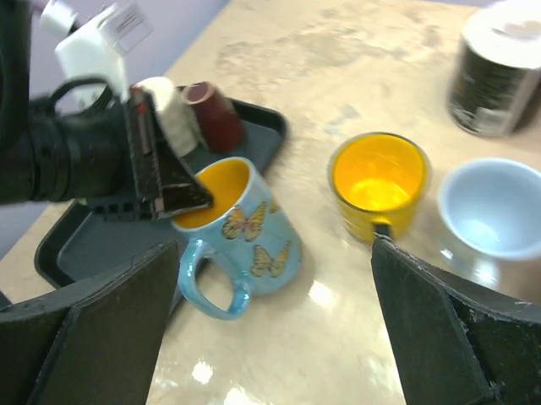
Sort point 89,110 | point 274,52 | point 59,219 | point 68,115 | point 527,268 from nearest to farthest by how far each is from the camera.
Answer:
point 68,115 < point 89,110 < point 527,268 < point 59,219 < point 274,52

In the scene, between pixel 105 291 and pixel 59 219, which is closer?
pixel 105 291

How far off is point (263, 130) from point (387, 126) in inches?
6.65

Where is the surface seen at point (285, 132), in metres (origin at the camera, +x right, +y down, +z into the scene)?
(0.011, -0.099, 0.436)

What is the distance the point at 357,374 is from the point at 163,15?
0.630 metres

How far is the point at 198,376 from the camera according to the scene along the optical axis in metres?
0.345

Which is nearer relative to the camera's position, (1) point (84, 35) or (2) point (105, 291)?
(2) point (105, 291)

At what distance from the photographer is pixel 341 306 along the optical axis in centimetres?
34.2

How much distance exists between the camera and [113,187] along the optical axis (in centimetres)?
24.0

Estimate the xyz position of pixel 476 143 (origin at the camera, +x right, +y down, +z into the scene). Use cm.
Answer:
(23.3, -7.5, 38.6)

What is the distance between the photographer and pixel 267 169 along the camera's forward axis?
43.7 centimetres

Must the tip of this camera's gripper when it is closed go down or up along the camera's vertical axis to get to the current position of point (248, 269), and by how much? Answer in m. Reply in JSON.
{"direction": "down", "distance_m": 0.036}

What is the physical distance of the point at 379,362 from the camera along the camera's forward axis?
0.311 m

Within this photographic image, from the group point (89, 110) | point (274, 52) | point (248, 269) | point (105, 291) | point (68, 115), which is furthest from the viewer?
point (274, 52)

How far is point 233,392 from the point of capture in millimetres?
330

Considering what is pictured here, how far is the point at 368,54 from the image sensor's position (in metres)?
0.494

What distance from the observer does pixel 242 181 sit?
1.043 feet

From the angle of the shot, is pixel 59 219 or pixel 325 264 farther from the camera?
pixel 59 219

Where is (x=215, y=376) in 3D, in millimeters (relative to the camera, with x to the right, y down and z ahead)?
(-64, 175, 341)

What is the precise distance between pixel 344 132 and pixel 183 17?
406 mm

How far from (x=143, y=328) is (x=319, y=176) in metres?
0.333

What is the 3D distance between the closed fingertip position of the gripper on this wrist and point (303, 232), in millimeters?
243

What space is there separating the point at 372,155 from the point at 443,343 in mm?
281

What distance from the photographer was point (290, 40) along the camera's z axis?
0.551m

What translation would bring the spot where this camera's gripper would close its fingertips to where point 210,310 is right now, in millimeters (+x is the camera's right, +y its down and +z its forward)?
(-53, 66, 121)

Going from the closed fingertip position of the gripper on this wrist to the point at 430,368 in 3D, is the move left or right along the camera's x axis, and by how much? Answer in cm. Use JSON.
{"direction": "right", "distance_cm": 4.4}

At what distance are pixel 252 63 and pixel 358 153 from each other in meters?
0.305
